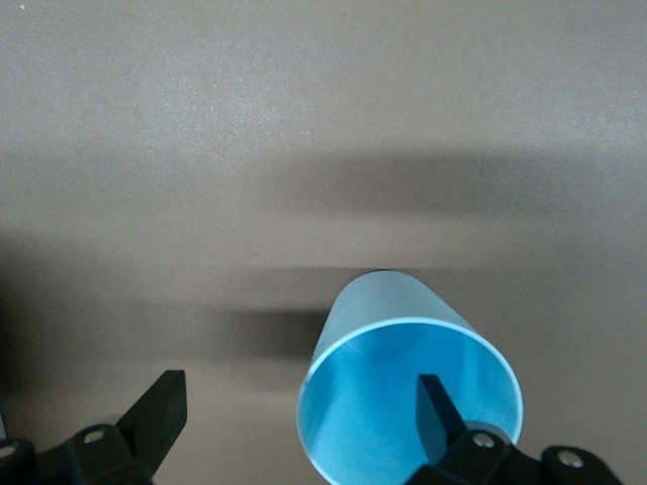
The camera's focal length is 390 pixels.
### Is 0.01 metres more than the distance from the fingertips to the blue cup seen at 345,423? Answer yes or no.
No.

